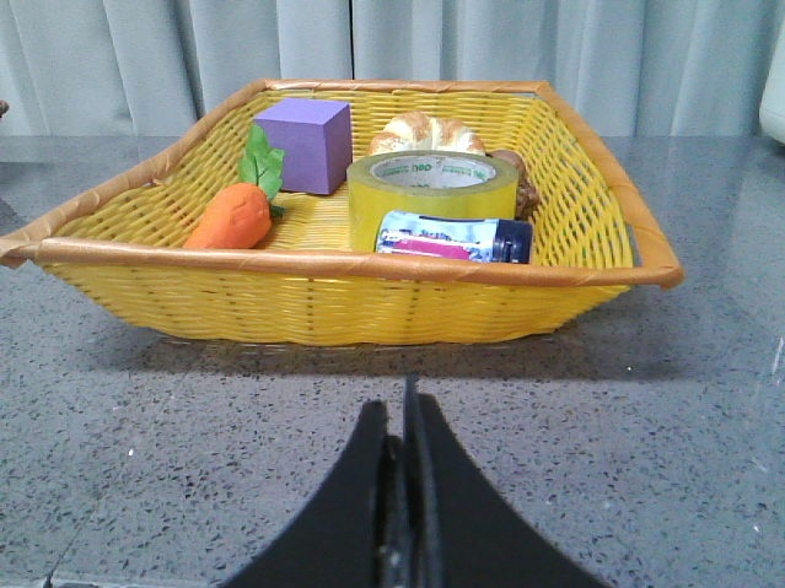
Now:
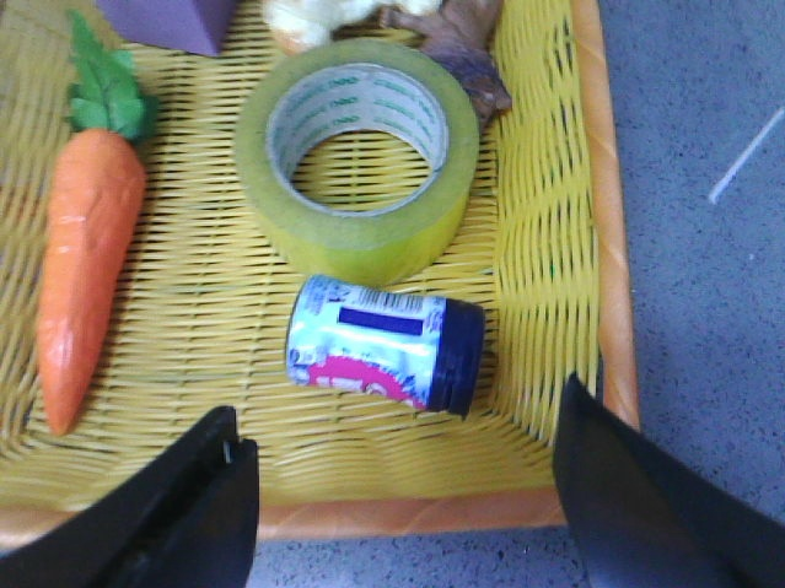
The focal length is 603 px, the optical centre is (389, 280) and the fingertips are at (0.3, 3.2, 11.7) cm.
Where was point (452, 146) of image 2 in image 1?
[499, 173]
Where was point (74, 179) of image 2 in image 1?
[228, 194]
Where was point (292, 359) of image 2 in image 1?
[382, 236]
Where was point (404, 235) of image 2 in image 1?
[467, 194]
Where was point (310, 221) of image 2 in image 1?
[398, 187]
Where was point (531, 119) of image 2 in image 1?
[555, 193]
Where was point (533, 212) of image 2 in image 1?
[564, 222]
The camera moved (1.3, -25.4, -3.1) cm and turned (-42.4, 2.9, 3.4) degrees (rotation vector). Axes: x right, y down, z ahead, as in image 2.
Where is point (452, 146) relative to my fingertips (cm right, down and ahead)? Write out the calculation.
Same point in image 1: (499, 173)
Lens distortion: small
With the camera's turn undone = (499, 173) rotated by (42.4, -2.9, -3.4) degrees = (494, -511)
Parallax in y = -511 - 146 = -657 px
Pixels from centre = -511 - 280 = -791 px
Depth = (focal length * move down - pixels from centre * move ahead) / parallax = (603 * (-25.4) - (-791) * (-3.1)) / (-657) = (-15316.2 - 2452.1) / (-657) = -17768.3 / (-657) = 27.0 cm
Right of the camera = (x - centre x) * depth / focal length = (452 - 389) * 27.0 / 603 = 2.8 cm
Down from the camera = (y - centre y) * depth / focal length = (146 - 280) * 27.0 / 603 = -6.0 cm
From the fingertips = (right, down, depth) - fingertips = (2.8, -6.0, 27.0) - (0.3, 3.2, 11.7) = (2.5, -9.2, 15.3) cm
If I closed now, would that point be between the fingertips? no
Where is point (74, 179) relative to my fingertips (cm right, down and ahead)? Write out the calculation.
Same point in image 1: (228, 194)
Lens distortion: small
With the camera's turn undone = (228, 194) rotated by (42.4, -2.9, -3.4) degrees = (67, -441)
Parallax in y = -441 - 179 = -620 px
Pixels from centre = -441 - 280 = -721 px
Depth = (focal length * move down - pixels from centre * move ahead) / parallax = (603 * (-25.4) - (-721) * (-3.1)) / (-620) = (-15316.2 - 2235.1) / (-620) = -17551.3 / (-620) = 28.3 cm
Right of the camera ≈ -14.7 cm
Down from the camera ≈ -4.6 cm
From the fingertips = (right, down, depth) - fingertips = (-14.7, -4.6, 28.3) - (0.3, 3.2, 11.7) = (-15.0, -7.8, 16.6) cm
If I closed now, would that point be between the fingertips? no
